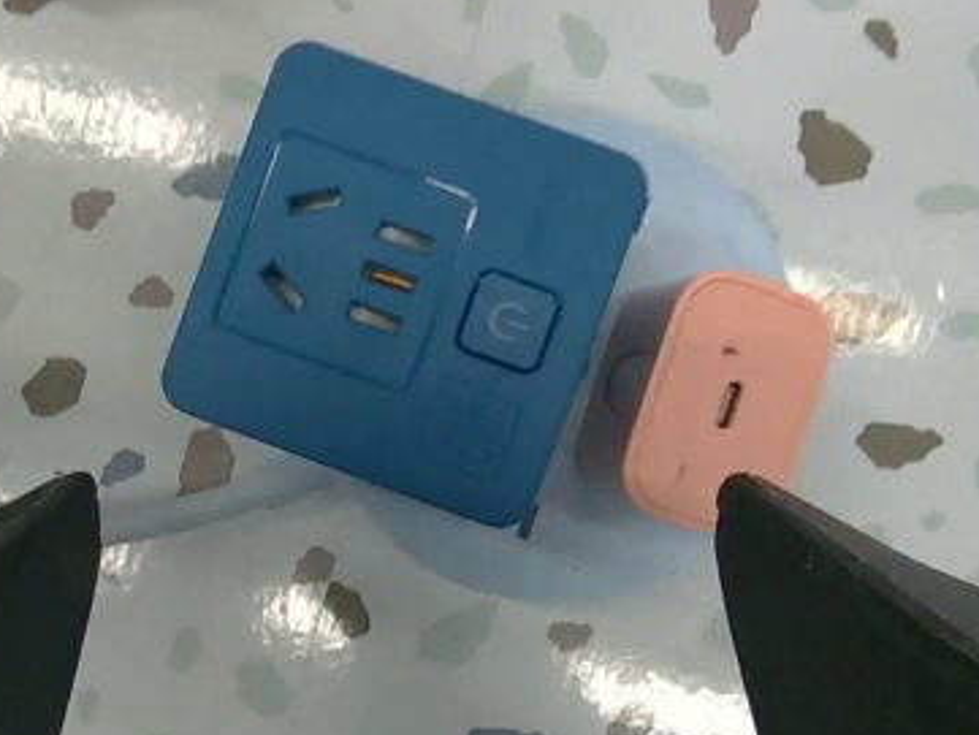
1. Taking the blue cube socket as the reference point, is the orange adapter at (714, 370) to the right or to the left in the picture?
right
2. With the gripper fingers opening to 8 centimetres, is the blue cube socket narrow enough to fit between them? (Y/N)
Y
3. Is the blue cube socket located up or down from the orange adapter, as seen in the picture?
up
